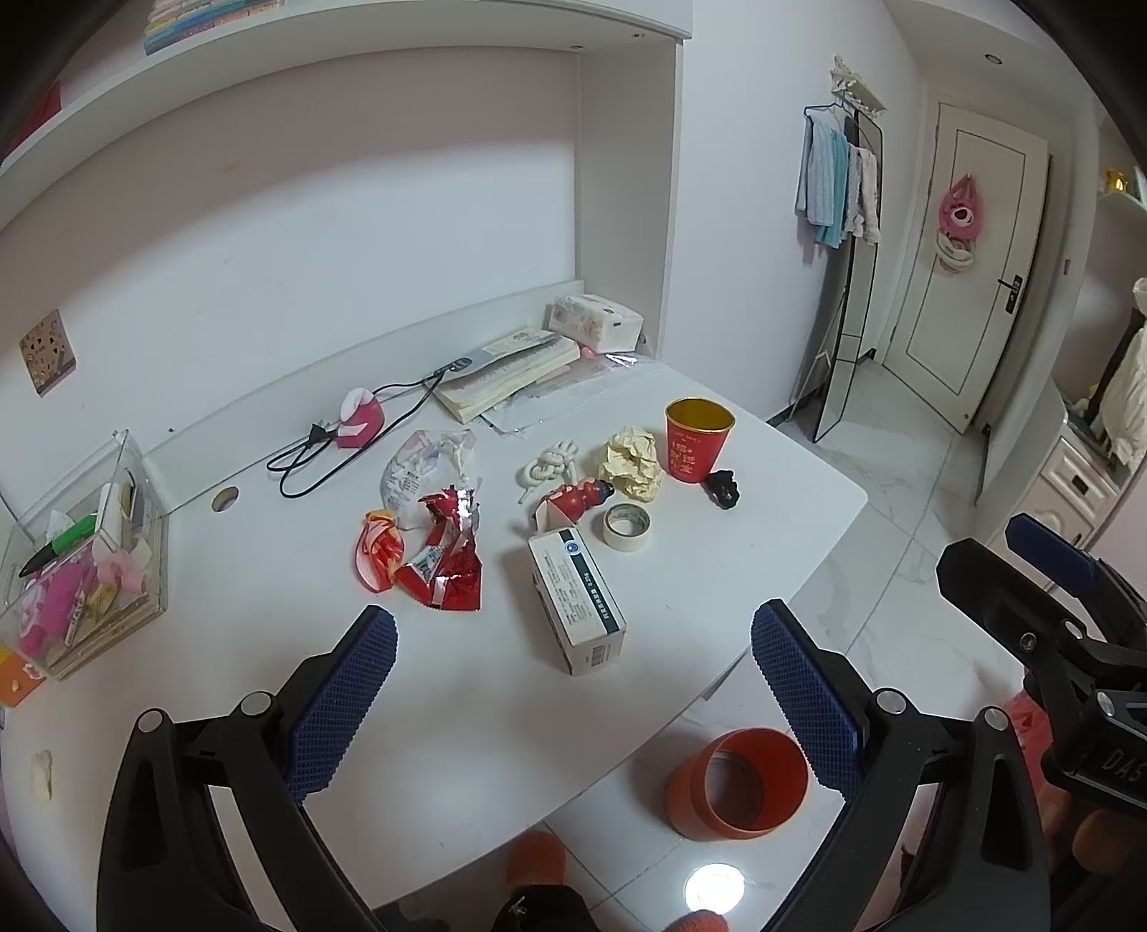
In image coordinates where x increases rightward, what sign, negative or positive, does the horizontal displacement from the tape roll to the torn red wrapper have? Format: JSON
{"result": "negative"}
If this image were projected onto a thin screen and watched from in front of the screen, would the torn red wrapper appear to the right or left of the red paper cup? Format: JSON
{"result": "left"}
